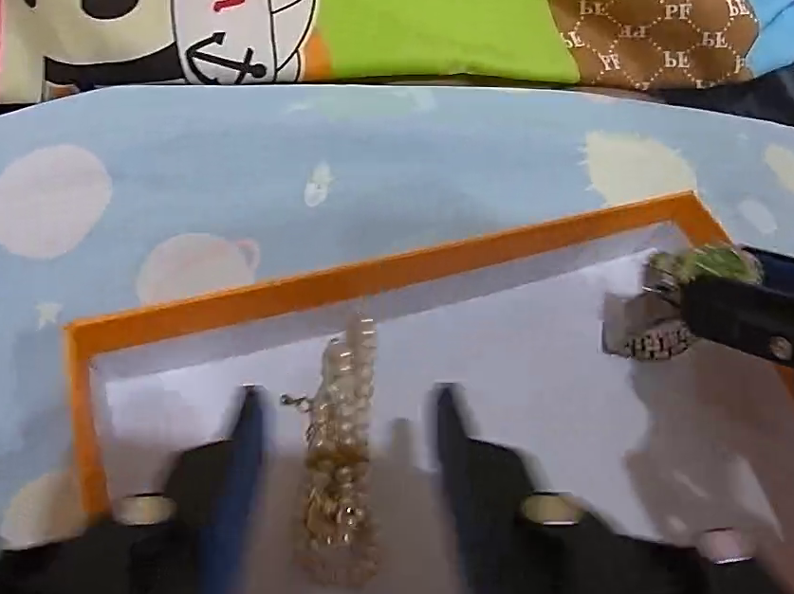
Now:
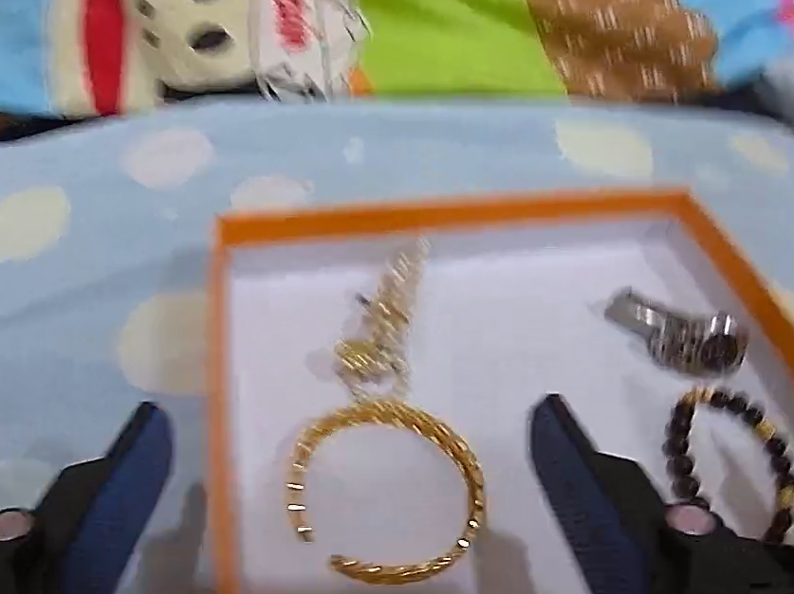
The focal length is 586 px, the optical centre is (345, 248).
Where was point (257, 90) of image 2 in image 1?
[177, 69]
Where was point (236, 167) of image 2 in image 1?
[144, 217]
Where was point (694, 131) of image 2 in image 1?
[732, 146]
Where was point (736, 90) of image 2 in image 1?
[763, 79]
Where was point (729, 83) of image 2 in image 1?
[760, 74]
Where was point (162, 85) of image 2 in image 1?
[48, 64]
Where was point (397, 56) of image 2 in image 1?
[368, 18]
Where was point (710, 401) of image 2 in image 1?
hidden
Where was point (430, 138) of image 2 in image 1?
[422, 163]
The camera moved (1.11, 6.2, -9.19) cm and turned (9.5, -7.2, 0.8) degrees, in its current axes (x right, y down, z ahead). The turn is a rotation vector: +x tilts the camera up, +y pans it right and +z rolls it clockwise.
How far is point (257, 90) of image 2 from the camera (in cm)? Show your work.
Same point in image 1: (177, 69)
Lens distortion: too large to triangulate
Depth ≈ 35.2 cm
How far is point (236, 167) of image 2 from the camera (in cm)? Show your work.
Same point in image 1: (144, 217)
Lens distortion: too large to triangulate
Depth ≈ 28.3 cm
